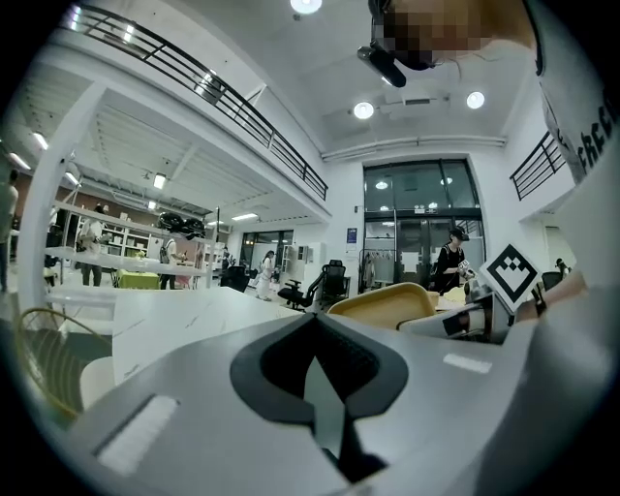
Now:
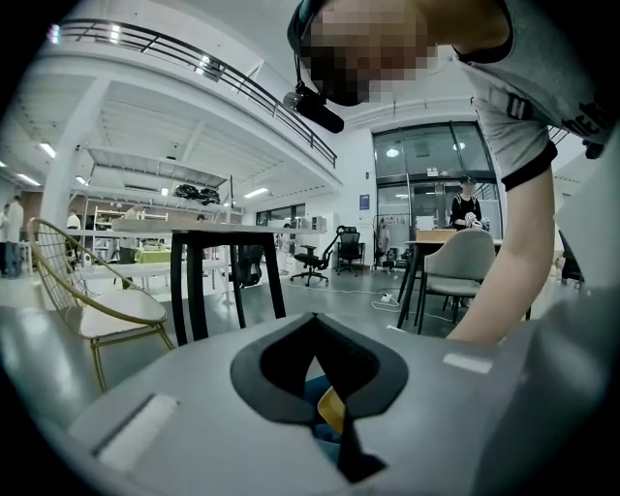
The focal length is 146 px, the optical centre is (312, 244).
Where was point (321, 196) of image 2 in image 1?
[309, 225]
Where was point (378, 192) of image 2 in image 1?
[365, 226]
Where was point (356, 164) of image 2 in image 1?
[346, 197]
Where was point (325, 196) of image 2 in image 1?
[313, 225]
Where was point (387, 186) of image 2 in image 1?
[374, 220]
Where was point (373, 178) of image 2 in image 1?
[361, 212]
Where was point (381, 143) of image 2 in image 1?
[371, 176]
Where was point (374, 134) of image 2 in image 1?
[365, 168]
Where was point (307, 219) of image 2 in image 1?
[294, 248]
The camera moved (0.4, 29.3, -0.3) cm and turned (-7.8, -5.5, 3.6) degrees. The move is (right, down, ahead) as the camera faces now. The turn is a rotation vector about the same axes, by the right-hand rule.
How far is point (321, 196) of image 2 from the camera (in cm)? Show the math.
Match in image 1: (309, 225)
Lens distortion: small
With the camera's turn undone = (309, 225) rotated by (7.8, 5.5, -3.6) degrees = (321, 204)
Parallax in y = 204 − 196 = 8 px, too small to triangulate
Depth ≈ 460.0 cm
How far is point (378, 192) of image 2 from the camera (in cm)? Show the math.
Match in image 1: (365, 226)
Lens distortion: small
With the camera's turn undone = (365, 226) rotated by (7.8, 5.5, -3.6) degrees = (381, 200)
Parallax in y = 200 − 192 = 8 px, too small to triangulate
Depth ≈ 386.5 cm
